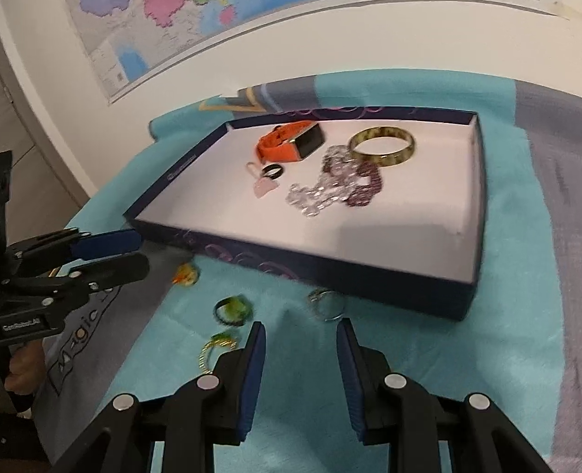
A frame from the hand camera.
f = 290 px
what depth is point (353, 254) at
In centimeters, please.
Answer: The depth is 16.7 cm.
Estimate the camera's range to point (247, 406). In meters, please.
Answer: Close to 0.072 m.
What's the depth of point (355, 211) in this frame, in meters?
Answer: Roughly 0.191 m from the viewpoint.
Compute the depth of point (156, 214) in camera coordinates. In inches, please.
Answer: About 10.9 in from the camera.
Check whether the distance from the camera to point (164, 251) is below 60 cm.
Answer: Yes
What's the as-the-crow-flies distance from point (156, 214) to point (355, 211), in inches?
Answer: Around 8.1 in, point to point.
